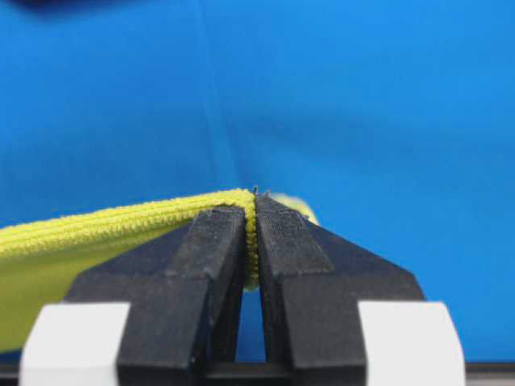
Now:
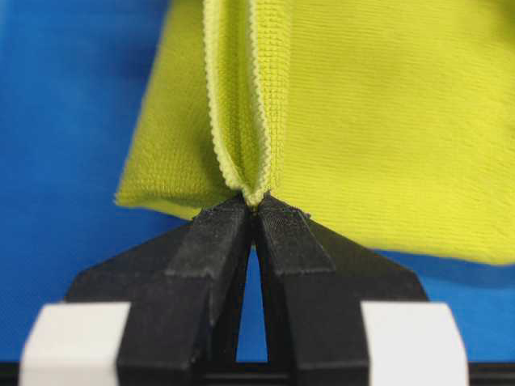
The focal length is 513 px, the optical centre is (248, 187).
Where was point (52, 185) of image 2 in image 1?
out of view
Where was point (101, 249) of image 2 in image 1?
out of view
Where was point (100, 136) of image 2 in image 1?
out of view
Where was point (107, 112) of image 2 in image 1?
out of view
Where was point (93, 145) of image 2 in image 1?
out of view
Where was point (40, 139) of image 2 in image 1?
out of view
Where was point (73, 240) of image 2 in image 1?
out of view
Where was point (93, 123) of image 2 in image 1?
out of view
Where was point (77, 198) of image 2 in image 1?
out of view
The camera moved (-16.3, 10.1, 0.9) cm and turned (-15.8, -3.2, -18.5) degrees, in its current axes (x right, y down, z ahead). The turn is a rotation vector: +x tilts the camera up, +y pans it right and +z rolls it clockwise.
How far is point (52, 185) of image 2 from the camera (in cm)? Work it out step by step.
Same point in image 1: out of view, so can't triangulate
Depth by eye ≈ 20.8 cm
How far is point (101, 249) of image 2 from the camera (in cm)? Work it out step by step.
Same point in image 1: out of view, so can't triangulate
Depth by eye ≈ 19.6 cm
